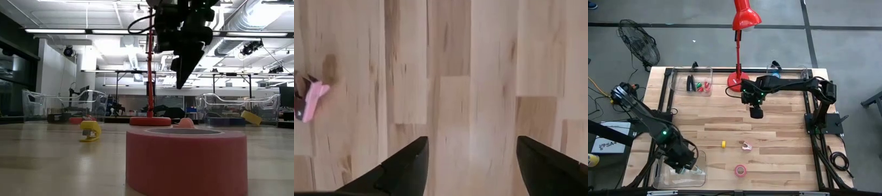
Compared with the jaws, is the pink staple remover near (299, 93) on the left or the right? left
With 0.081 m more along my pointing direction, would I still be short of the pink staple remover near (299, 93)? yes
